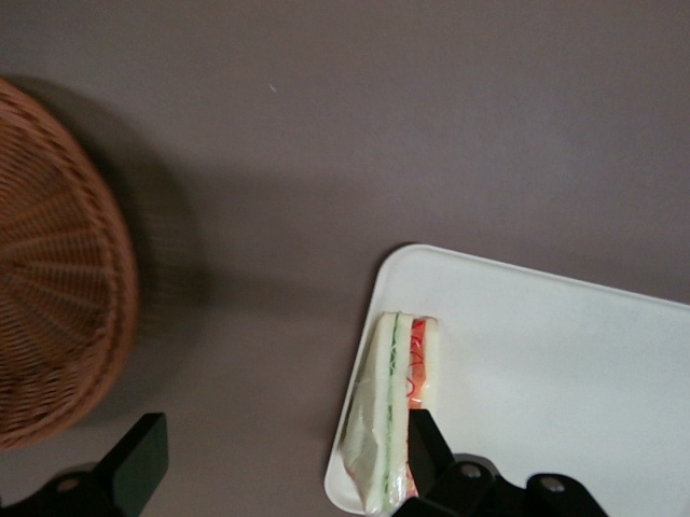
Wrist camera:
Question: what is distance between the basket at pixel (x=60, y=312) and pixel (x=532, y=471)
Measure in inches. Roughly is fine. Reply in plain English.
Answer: Just about 17 inches.

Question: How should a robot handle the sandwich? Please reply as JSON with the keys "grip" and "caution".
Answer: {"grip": "hold it gently by its sides with light pressure", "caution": "avoid squashing the soft bread or pushing out the filling"}

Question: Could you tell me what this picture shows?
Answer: A wrapped sandwich sits at the end of a white tray on a grey-brown surface, with part of a brown wicker basket to the left and black gripper fingers at the bottom.

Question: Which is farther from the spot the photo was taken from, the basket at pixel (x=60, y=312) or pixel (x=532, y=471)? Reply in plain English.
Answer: pixel (x=532, y=471)

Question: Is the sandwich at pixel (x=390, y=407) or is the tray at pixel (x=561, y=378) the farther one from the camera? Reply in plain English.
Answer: The tray is the more distant one.

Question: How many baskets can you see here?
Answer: Just one

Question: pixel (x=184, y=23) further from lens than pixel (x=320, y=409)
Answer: No

